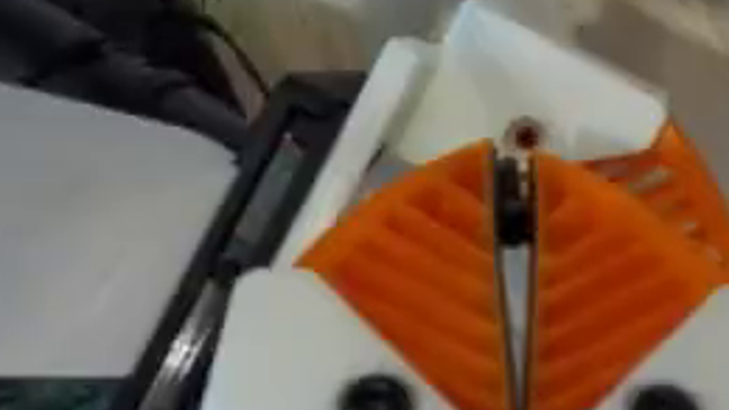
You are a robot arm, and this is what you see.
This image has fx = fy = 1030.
camera range to pixel x=77, y=147 ... 20.7 cm
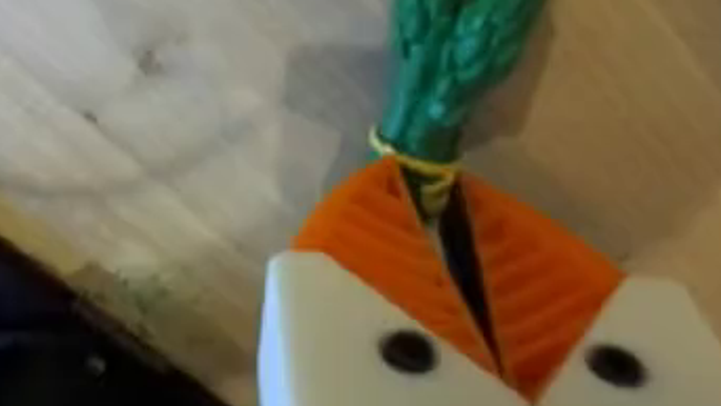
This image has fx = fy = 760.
camera range to the vegetable at pixel x=452, y=32 ... 19.9 cm
